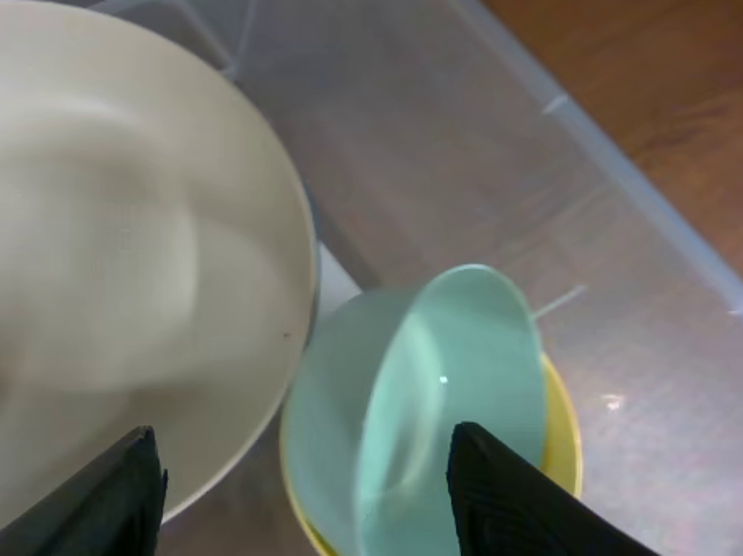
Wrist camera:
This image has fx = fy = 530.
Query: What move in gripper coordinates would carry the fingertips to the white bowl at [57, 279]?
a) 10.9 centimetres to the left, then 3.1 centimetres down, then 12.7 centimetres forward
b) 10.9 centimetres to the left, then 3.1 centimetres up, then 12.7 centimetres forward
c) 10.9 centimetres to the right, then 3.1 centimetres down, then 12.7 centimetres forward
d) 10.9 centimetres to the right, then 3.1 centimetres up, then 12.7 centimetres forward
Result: a
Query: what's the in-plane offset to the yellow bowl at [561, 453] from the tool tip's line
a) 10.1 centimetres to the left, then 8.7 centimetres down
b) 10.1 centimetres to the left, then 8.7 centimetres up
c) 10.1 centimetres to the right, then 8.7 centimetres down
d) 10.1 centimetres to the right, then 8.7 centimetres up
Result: c
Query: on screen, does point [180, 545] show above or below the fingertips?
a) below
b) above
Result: a
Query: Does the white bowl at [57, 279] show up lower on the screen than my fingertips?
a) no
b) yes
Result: a
